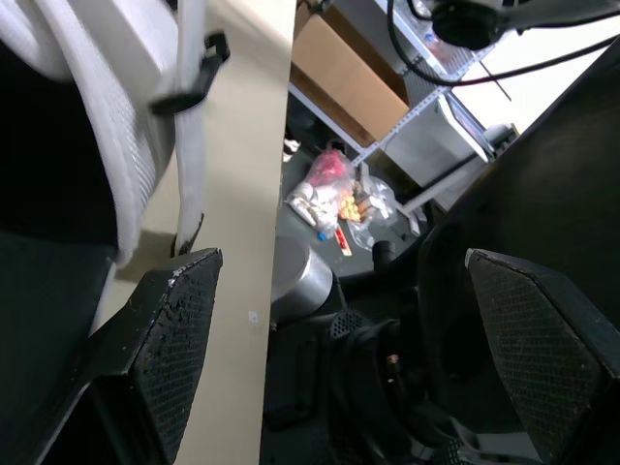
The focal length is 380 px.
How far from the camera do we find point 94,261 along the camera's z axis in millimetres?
104

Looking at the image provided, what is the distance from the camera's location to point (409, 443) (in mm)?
241

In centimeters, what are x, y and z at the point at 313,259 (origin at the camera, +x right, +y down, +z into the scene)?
(0.2, 2.6, 36.6)

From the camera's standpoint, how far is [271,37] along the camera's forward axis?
0.327 meters

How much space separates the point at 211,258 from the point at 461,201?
165 millimetres

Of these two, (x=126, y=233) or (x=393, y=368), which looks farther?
(x=393, y=368)

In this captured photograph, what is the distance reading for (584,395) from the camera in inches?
2.39

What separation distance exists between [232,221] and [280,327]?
19.1cm

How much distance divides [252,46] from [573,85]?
0.712 ft

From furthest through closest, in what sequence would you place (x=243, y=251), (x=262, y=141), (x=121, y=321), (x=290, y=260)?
(x=290, y=260) > (x=262, y=141) > (x=243, y=251) > (x=121, y=321)

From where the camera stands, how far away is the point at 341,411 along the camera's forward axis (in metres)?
0.256

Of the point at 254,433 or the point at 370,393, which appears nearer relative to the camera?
the point at 254,433

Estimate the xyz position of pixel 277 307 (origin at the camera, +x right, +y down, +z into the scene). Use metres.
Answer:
(-0.031, 0.071, 0.360)

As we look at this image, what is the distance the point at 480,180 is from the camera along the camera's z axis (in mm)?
210

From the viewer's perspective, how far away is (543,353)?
7.1cm

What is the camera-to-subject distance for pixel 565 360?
0.214 feet

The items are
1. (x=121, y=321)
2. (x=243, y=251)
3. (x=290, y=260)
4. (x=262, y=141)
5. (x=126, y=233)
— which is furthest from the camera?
(x=290, y=260)

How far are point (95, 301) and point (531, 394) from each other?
0.106m

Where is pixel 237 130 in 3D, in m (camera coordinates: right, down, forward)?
(-0.042, -0.059, 0.219)

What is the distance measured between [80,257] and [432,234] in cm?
18.7

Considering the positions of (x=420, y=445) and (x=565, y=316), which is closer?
(x=565, y=316)

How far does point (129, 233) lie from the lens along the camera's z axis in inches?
3.91

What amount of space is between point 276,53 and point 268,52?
0.040 ft
